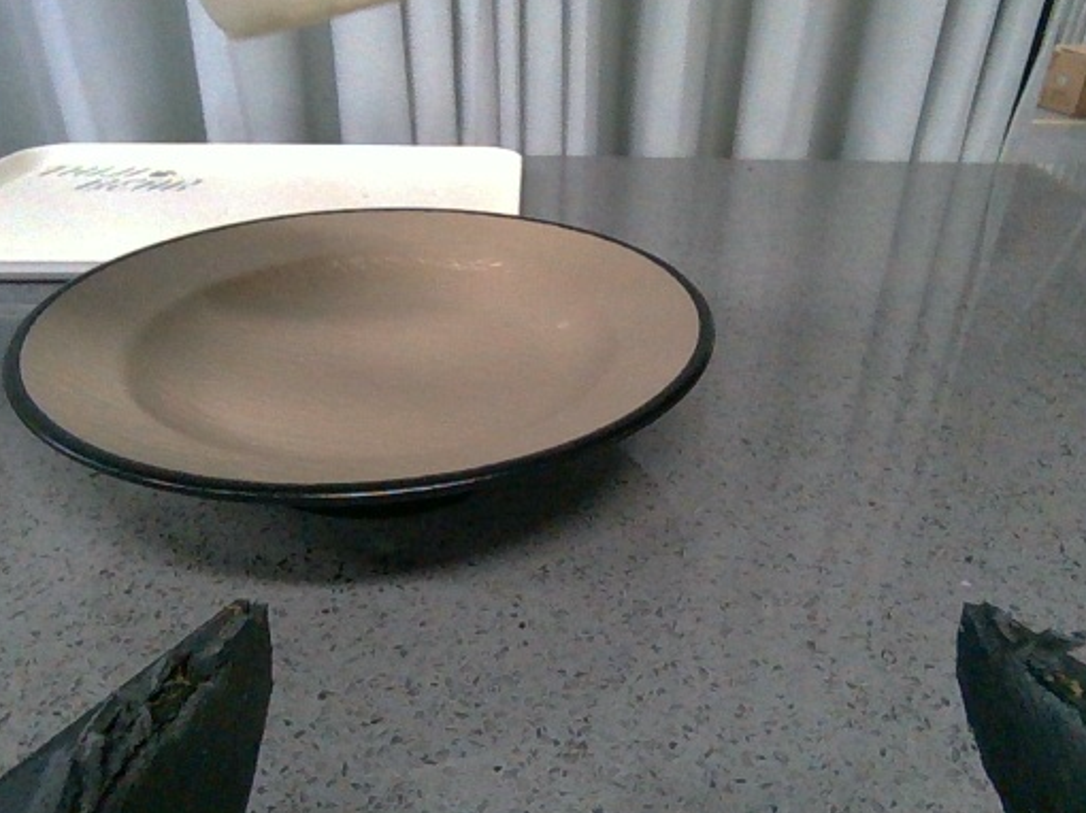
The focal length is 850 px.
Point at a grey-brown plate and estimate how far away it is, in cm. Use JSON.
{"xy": [358, 343], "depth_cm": 32.4}
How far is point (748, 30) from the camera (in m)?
0.670
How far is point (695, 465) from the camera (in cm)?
29.1
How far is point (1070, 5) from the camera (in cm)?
68.1
